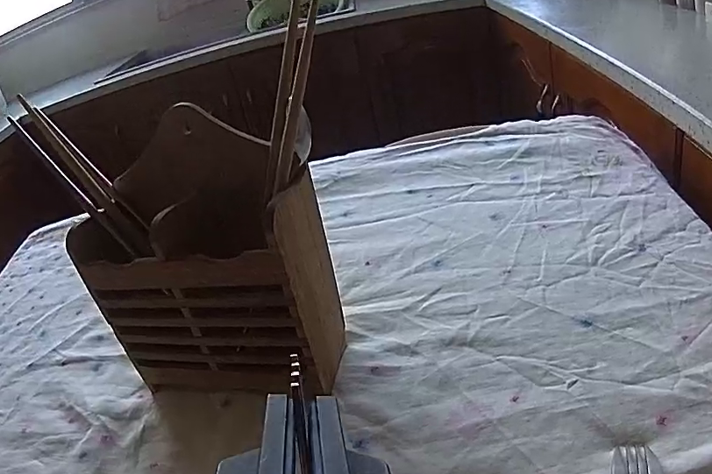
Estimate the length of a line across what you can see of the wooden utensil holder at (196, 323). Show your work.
Actual span ≈ 15.4 cm
Edge pixels: (113, 328), (334, 275)
Span in pixels = √((334 − 113)² + (328 − 275)²) = 227 px
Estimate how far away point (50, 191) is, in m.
1.657
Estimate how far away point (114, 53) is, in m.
1.927
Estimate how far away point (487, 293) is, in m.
0.379
